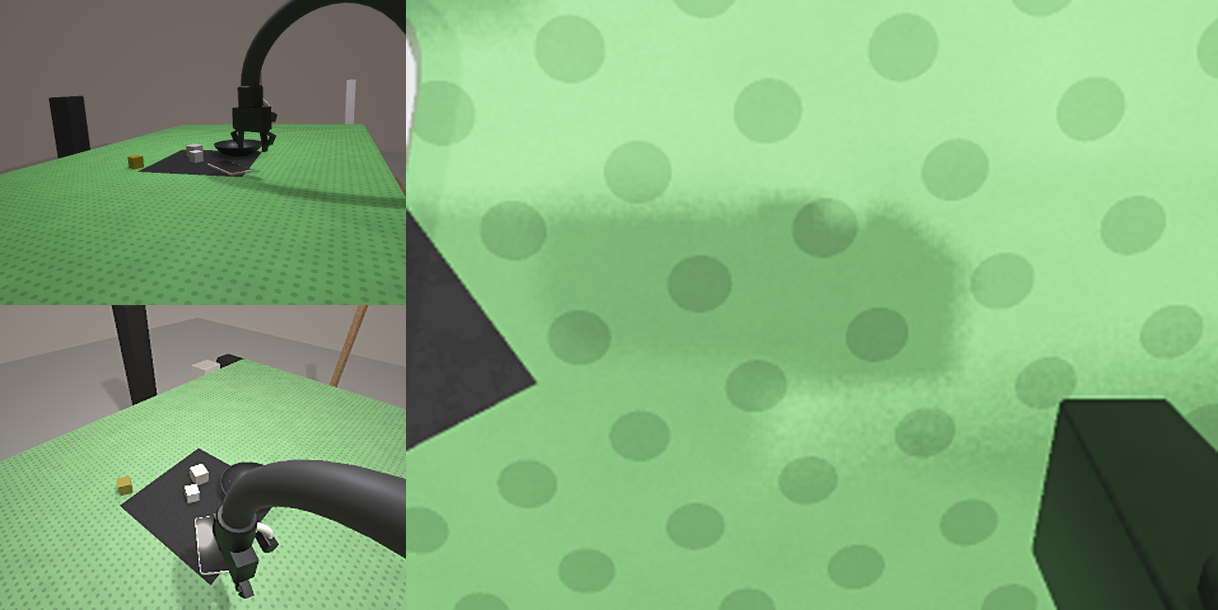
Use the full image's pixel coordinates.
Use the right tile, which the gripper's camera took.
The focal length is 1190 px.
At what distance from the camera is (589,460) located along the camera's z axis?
172 mm

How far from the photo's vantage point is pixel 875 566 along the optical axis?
18.8 centimetres

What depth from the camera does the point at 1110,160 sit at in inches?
6.26

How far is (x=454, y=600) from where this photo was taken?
182 millimetres

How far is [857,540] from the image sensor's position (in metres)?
0.185

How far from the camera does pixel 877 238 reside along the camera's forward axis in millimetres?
160

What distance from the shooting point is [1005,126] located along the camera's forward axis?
15.5 cm

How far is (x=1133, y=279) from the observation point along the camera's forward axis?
16.9 centimetres

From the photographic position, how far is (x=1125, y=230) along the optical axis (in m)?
0.165

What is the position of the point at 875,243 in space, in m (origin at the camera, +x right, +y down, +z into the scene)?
(0.008, -0.008, 0.161)
